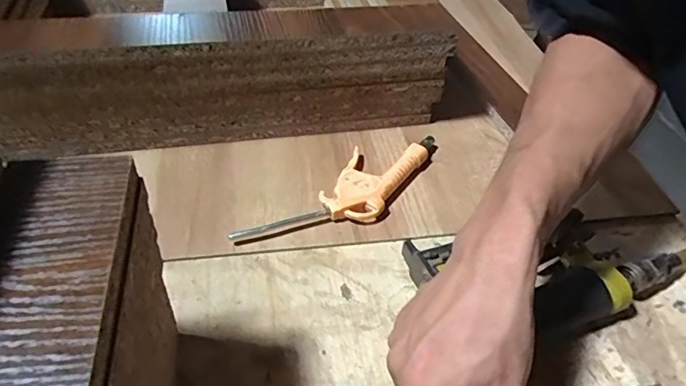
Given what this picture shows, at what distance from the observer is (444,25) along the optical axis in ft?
1.710

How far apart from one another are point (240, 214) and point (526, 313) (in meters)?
0.291

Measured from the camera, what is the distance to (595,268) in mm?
427

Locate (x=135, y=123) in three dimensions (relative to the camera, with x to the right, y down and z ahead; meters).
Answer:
(-0.210, -0.070, 0.507)

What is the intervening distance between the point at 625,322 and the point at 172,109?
463 mm

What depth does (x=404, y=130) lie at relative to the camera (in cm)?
59.3

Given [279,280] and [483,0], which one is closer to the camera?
[279,280]

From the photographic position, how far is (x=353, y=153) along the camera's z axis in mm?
543

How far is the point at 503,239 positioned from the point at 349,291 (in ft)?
0.569

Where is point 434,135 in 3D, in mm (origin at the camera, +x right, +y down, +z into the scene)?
(105, -66, 577)

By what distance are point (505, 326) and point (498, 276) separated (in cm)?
2.7

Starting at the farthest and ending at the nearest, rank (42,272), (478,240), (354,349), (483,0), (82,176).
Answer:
1. (483,0)
2. (354,349)
3. (478,240)
4. (82,176)
5. (42,272)

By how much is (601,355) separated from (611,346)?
0.044 ft

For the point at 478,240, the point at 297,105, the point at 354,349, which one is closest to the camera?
the point at 478,240

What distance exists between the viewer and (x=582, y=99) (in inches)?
13.33

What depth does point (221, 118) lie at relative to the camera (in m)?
0.535

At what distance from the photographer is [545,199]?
0.307 meters

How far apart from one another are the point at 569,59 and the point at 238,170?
0.329m

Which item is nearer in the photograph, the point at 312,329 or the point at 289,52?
the point at 312,329

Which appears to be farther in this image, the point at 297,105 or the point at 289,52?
the point at 297,105

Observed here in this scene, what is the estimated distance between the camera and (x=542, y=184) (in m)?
0.310

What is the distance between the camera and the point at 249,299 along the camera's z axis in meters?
0.417

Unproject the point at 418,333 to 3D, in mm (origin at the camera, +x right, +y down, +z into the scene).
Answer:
(44, 81, 289)
